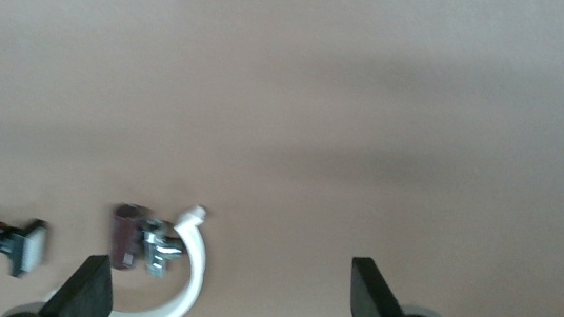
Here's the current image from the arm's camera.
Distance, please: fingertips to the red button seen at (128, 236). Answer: About 269 mm
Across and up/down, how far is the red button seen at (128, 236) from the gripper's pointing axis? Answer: Left 117 mm, then down 68 mm
